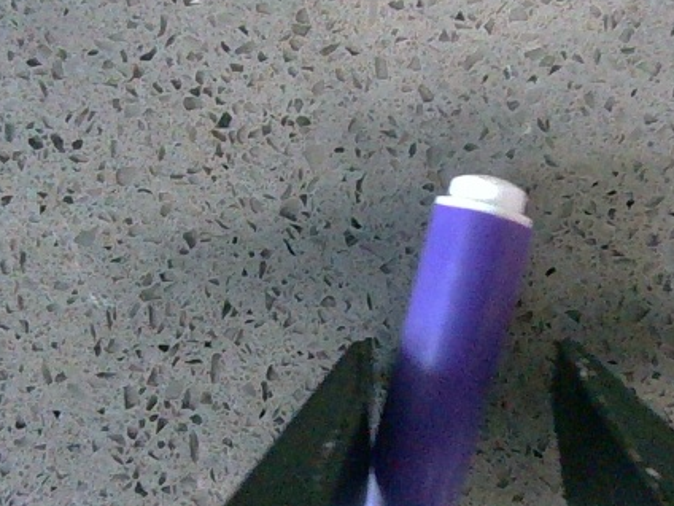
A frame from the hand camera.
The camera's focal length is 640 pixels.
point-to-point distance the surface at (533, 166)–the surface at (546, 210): 0.3 inches
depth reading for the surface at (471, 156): 4.1 inches
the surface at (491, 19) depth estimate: 4.1 inches
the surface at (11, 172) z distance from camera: 4.6 inches
